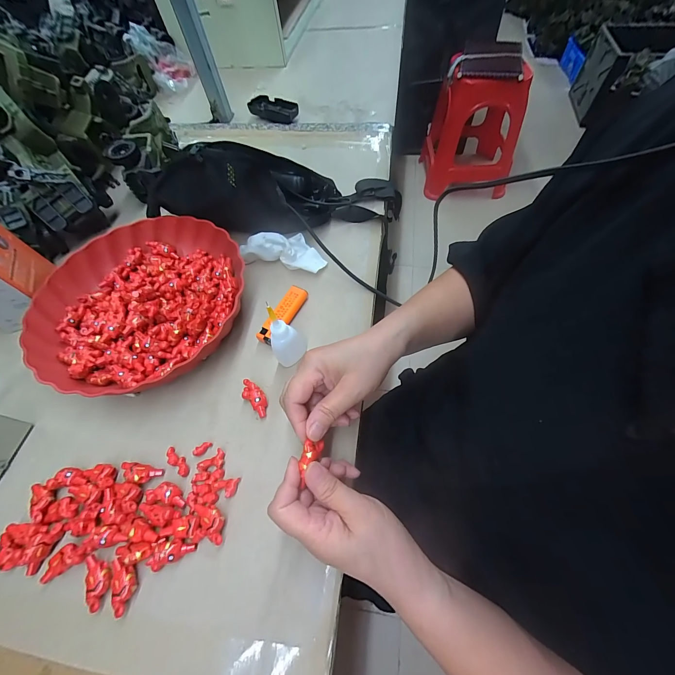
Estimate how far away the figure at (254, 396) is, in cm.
31.8
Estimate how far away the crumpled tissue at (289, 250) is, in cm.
40.8
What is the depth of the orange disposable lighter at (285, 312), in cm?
36.5
